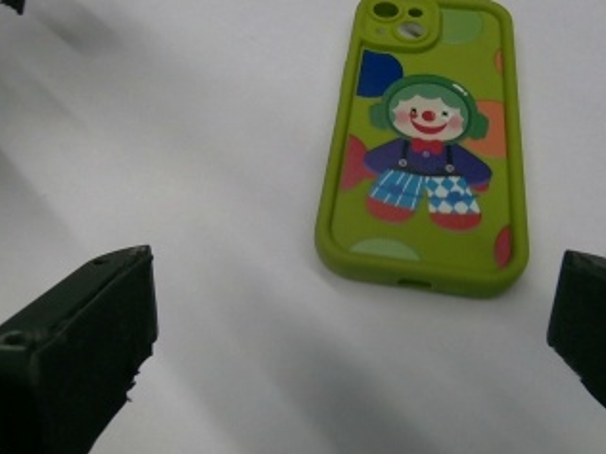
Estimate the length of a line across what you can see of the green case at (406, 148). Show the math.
Real size ≈ 7.3 cm
Edge pixels: (332, 148), (520, 148)
Size in the image = 520 - 332 = 188 px
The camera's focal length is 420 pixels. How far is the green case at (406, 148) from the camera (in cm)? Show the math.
Depth = focal length * real size / size in the image = 420 * 7.3 / 188 = 16.3 cm
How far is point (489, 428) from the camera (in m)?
0.130
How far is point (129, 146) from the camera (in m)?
0.188
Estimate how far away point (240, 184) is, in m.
0.175
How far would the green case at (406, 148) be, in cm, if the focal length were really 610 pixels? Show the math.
Depth = focal length * real size / size in the image = 610 * 7.3 / 188 = 23.7 cm
